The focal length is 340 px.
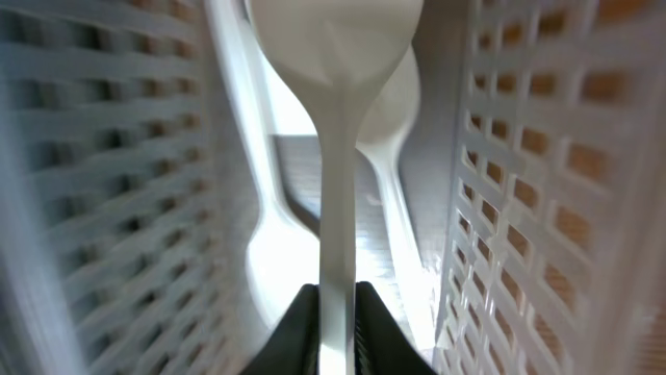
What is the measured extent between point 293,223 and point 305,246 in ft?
0.041

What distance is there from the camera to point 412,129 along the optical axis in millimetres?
142

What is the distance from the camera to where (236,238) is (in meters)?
0.162

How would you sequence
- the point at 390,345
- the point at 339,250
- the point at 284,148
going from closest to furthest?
the point at 390,345 → the point at 339,250 → the point at 284,148

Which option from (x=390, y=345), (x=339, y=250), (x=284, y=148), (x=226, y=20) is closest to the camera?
(x=390, y=345)

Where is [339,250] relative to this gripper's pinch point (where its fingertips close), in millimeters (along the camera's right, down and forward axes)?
(3, -17, -2)

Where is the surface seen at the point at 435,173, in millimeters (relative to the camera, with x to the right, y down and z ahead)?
(46, -5, 147)

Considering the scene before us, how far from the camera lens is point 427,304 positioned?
0.165 m

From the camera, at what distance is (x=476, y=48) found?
0.122 meters

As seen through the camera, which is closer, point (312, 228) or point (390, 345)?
point (390, 345)

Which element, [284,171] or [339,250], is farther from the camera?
[284,171]

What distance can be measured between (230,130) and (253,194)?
0.030 meters

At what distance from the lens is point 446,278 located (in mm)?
160

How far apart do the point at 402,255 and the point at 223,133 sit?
98 mm

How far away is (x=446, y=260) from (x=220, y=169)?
0.113 m

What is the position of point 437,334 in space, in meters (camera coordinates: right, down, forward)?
(0.054, 0.075, 0.170)

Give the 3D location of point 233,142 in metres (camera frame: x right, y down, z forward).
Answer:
(-0.042, -0.019, 0.146)

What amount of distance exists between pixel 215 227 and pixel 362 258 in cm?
7.1

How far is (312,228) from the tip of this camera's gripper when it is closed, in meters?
0.064

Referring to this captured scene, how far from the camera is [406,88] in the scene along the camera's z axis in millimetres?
134

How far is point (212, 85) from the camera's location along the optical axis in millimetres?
138

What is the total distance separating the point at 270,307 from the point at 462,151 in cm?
12.0

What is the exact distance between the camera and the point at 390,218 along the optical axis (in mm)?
152

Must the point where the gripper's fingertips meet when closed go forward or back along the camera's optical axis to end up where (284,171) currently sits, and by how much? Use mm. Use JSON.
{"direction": "forward", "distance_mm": 57}

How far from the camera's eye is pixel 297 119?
0.467 feet

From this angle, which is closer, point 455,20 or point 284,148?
point 455,20

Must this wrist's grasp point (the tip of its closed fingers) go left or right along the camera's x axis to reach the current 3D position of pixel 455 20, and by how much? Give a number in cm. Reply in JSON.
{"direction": "right", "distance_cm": 4.7}
